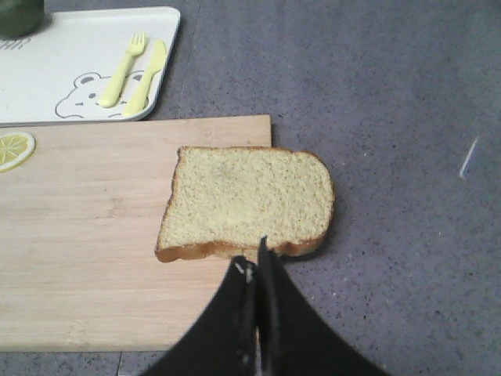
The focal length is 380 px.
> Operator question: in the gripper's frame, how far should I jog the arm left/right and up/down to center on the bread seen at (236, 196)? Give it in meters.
0.015 m left / 0.057 m down
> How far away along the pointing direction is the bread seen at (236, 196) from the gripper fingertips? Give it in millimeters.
202 mm
